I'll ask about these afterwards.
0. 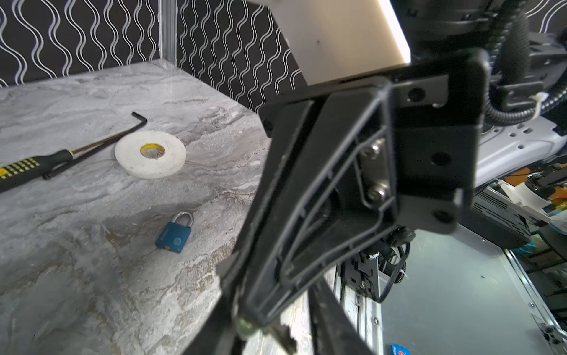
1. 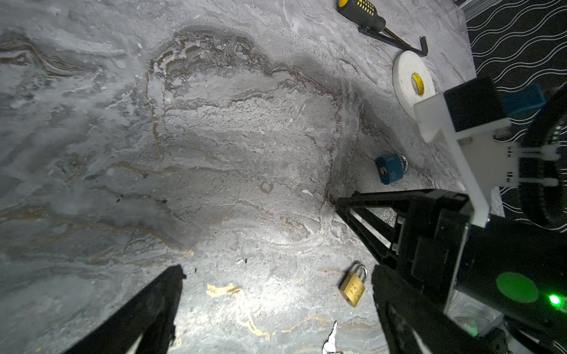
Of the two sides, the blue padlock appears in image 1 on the right.
